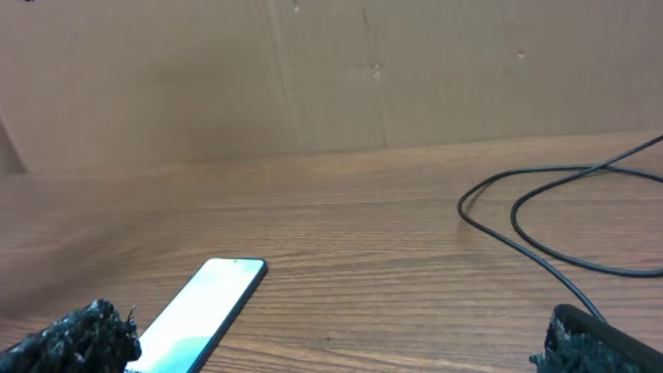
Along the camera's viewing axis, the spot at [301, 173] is 24.8 inches out.
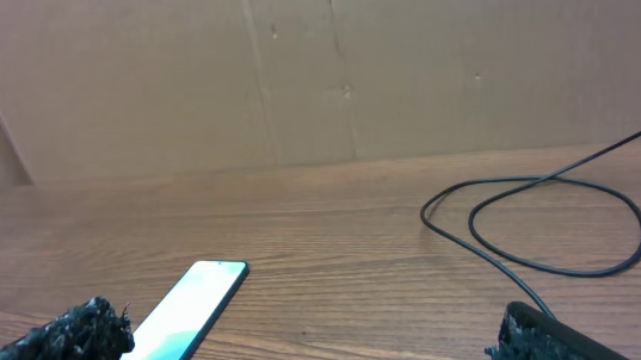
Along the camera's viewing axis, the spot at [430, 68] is 22.1 inches out.
